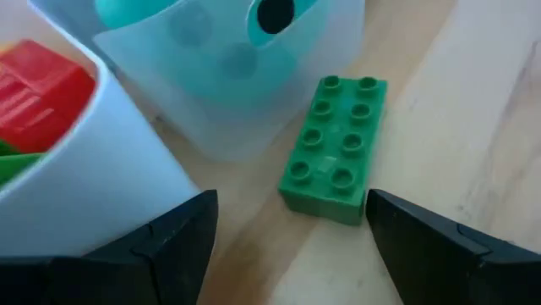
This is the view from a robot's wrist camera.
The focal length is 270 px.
Prompt: Which way, up or down in the wrist camera picture, should the jaws move so they point straight at the green brick at pixel (333, 148)?
Response: up

Prompt: lateral delta fingertips to the green brick at pixel (333, 148)
Give it in inches.
Response: right: 0.6

